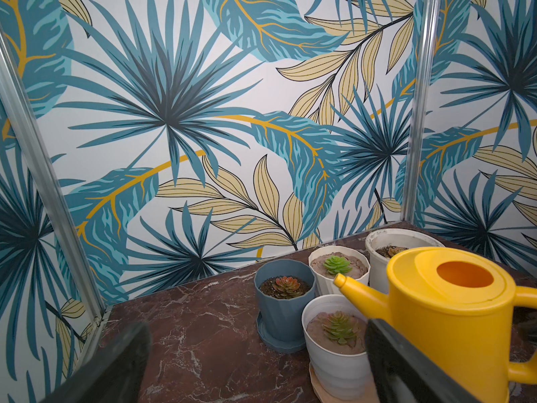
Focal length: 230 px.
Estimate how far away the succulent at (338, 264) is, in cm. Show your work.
Real size ~ 6.2 cm
Edge pixels: (324, 266), (349, 263)
Size in the image = sqrt((349 - 324)**2 + (266 - 263)**2) = 25 px
Depth = focal length * real size / size in the image = 230 * 6.2 / 25 = 57.0 cm
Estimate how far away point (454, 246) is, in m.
0.754
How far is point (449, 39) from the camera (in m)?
0.745
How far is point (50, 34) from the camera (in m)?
0.500
